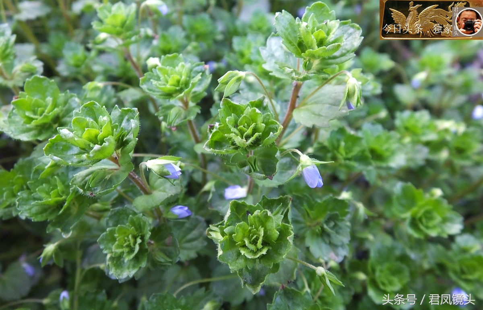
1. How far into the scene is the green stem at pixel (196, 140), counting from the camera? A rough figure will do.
About 14 centimeters
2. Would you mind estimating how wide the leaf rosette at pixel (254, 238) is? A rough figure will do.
About 2 centimeters
